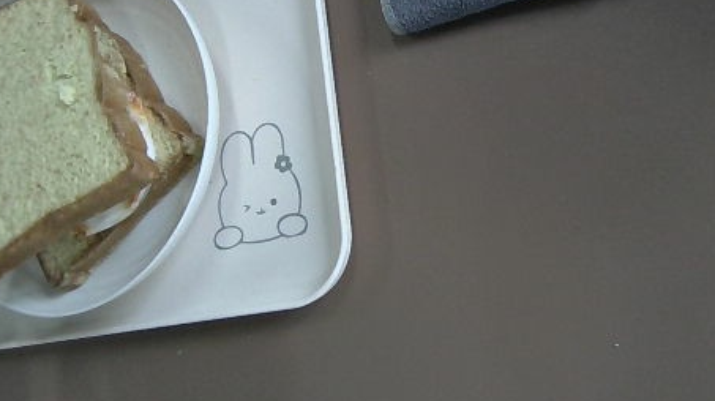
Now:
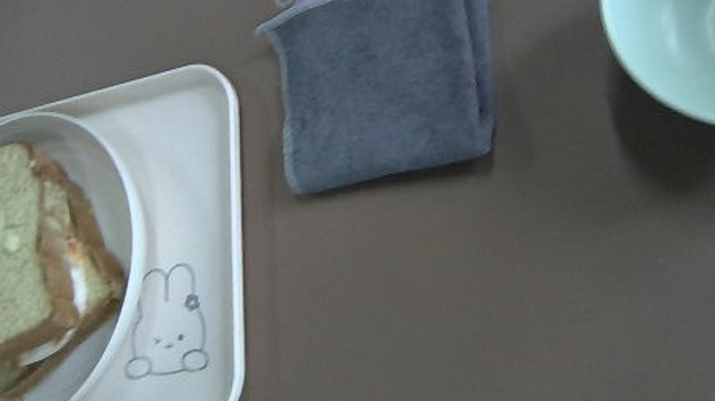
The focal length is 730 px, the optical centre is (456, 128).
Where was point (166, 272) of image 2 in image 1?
[250, 133]
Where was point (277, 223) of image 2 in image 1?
[373, 70]
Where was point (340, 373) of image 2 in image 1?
[460, 227]
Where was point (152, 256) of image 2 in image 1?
[231, 117]
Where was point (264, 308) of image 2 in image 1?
[366, 164]
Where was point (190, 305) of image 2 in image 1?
[281, 167]
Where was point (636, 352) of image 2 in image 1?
out of view
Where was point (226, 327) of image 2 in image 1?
[324, 187]
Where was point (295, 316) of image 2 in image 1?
[403, 170]
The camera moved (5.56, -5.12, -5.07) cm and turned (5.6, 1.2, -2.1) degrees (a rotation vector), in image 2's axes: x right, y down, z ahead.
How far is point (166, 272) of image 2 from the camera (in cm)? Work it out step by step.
In image 1: (250, 133)
Lens distortion: small
With the camera's turn undone = (250, 133) rotated by (-5.6, -1.2, 2.1) degrees = (231, 197)
Disparity in y = 197 - 272 = -75 px
Pixels from centre = 197 - 128 = 69 px
Depth = (focal length · move down - pixels from centre · move ahead) / disparity = (730 · (-5.12) - 69 · (-5.07)) / (-75) = (-3737.6 - (-349.83)) / (-75) = -3387.77 / (-75) = 45.2 cm
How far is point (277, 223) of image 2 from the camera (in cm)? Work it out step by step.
In image 1: (373, 70)
Lens distortion: small
With the camera's turn undone = (373, 70) rotated by (-5.6, -1.2, 2.1) degrees = (359, 138)
Disparity in y = 138 - 223 = -85 px
Pixels from centre = 138 - 128 = 10 px
Depth = (focal length · move down - pixels from centre · move ahead) / disparity = (730 · (-5.12) - 10 · (-5.07)) / (-85) = (-3737.6 - (-50.7)) / (-85) = -3686.9 / (-85) = 43.4 cm
